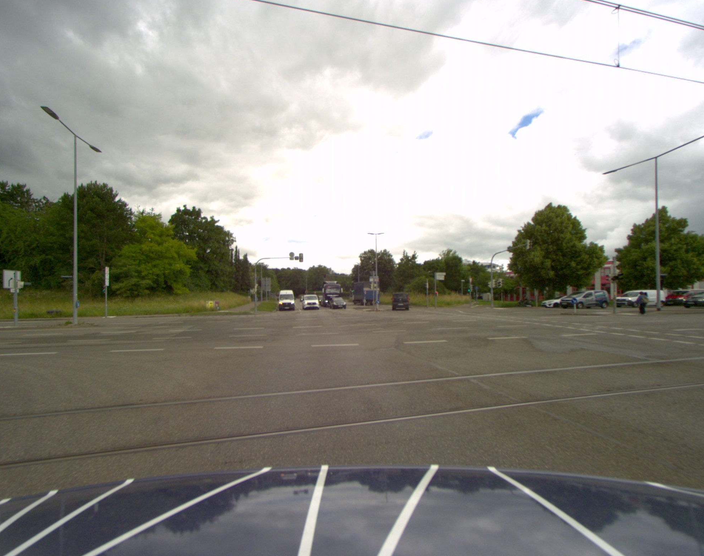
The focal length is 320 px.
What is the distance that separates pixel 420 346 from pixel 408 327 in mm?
9371

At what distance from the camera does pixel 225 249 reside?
60.3 metres

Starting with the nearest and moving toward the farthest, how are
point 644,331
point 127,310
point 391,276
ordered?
point 644,331 < point 127,310 < point 391,276

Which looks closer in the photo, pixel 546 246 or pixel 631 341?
pixel 631 341

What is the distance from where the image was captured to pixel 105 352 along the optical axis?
9886 mm

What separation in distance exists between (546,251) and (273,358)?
138 feet

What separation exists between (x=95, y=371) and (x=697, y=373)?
14731 millimetres

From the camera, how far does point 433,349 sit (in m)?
12.7

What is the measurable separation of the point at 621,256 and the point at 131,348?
61.0m

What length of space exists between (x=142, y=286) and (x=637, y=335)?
150 ft

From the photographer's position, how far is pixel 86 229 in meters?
37.4

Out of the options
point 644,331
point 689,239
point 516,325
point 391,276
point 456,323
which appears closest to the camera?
point 644,331

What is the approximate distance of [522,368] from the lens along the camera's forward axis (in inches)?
362

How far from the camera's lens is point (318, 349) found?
1014cm

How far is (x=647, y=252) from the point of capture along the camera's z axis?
152 ft

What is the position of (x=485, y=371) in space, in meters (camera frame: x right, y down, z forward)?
(3.50, 2.51, 8.81)

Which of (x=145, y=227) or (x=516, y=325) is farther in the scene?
(x=145, y=227)

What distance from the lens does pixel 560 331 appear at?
1892 cm

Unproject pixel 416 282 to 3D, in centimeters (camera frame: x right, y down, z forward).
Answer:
(1188, 109, 6349)

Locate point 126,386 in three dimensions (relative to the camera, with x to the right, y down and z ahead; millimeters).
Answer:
(-4433, 2116, 5861)

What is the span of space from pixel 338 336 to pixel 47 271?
45.6m

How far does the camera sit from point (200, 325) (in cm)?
1983

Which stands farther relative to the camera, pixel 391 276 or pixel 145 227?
pixel 391 276
